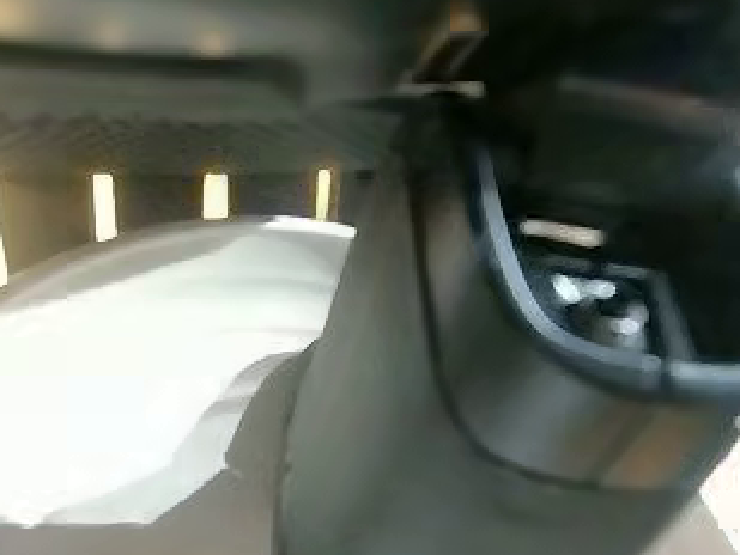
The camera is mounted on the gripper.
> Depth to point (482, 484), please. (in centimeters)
5.7 cm.
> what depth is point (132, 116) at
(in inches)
2.7 in.
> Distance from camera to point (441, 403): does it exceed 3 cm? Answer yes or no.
Yes.
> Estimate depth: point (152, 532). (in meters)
0.099 m.
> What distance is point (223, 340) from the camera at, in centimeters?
11.1 cm.
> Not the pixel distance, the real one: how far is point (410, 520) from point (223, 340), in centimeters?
5.6 cm.
